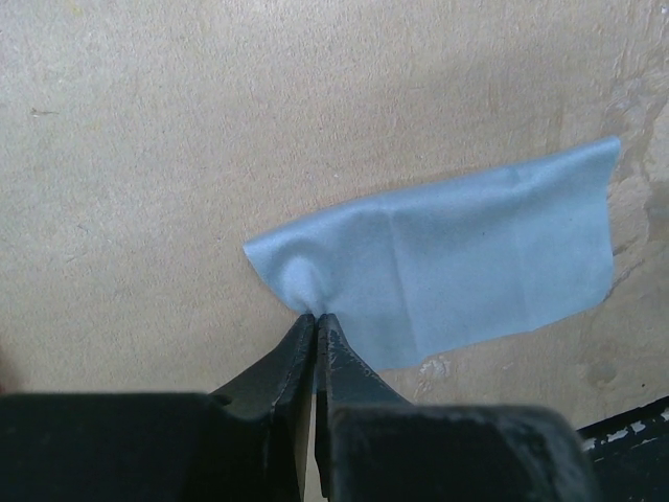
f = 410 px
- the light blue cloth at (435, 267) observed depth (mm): 153
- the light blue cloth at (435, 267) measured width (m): 0.07
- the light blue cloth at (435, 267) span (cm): 13
